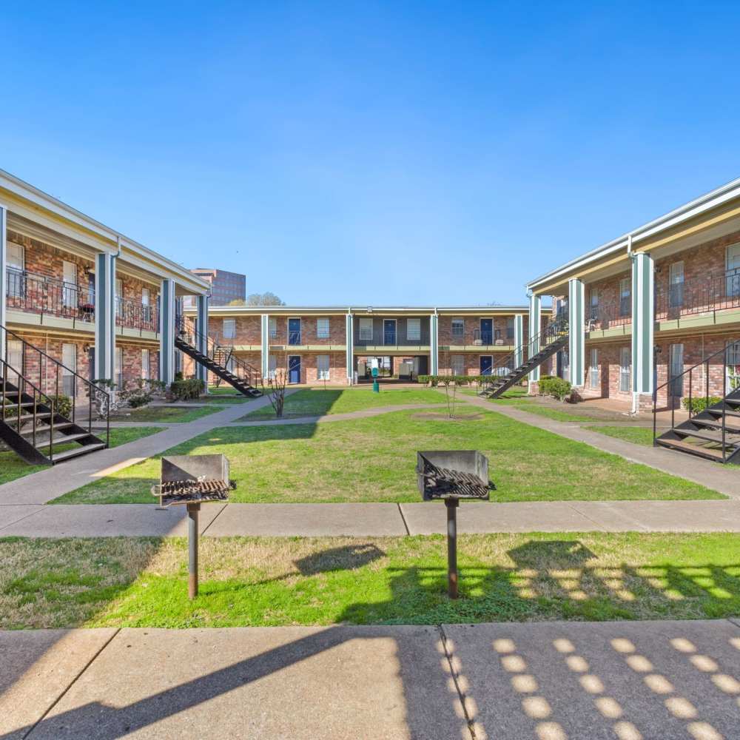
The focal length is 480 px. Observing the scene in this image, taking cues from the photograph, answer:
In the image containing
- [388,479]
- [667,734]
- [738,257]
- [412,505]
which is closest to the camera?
[667,734]

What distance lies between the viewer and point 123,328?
18750mm

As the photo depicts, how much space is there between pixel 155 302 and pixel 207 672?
24.5m

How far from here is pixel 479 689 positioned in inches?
95.2

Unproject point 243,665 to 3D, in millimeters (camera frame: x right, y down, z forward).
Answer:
(-693, 1623, 2613)

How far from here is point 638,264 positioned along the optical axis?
609 inches

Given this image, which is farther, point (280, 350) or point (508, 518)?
point (280, 350)

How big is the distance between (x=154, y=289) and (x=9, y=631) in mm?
23436

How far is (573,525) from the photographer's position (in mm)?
4953

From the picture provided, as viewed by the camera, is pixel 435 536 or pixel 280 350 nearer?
pixel 435 536

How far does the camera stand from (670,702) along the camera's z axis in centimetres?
233

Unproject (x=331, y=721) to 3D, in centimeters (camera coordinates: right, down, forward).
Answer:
(-18, 164, 222)

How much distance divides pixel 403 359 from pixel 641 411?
30.4 m

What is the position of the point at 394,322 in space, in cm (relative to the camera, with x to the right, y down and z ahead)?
(187, -360, 3588)

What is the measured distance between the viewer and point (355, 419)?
14.4m

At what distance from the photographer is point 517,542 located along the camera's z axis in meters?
4.48

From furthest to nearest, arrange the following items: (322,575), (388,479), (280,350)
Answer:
(280,350), (388,479), (322,575)

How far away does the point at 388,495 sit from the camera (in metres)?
6.20

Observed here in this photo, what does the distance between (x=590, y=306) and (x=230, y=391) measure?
64.7 ft

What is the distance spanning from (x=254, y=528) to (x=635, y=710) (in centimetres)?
358

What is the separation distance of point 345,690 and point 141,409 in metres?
17.1

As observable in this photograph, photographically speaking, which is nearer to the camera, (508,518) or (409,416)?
(508,518)

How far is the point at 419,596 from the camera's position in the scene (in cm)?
340
